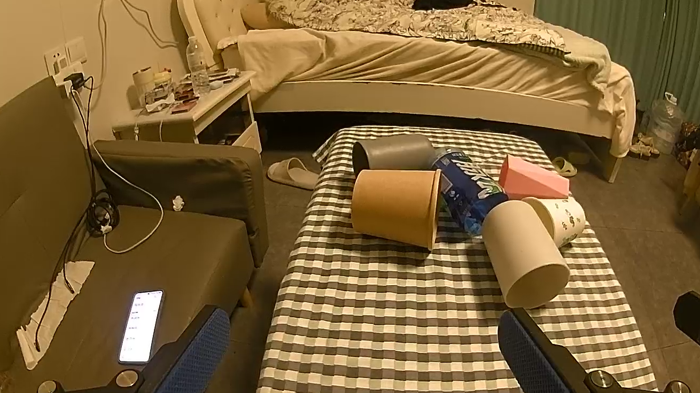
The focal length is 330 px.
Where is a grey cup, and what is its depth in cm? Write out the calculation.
Position in the image: (391, 152)
Opposite edges: (352, 156), (444, 150)
Apparent size = √((444 - 352)² + (156 - 150)²) = 92 px
Real size ≈ 12.5 cm
Distance = focal length × real size / apparent size = 330 × 12.5 / 92 = 44.8 cm
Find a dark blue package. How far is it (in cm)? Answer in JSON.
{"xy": [464, 187], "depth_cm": 35.9}
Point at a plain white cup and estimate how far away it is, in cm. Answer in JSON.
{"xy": [525, 259], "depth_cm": 26.8}
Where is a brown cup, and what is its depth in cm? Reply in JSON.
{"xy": [397, 207], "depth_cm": 32.4}
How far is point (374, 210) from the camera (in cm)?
33.3
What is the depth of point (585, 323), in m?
0.272
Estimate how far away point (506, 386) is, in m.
0.237
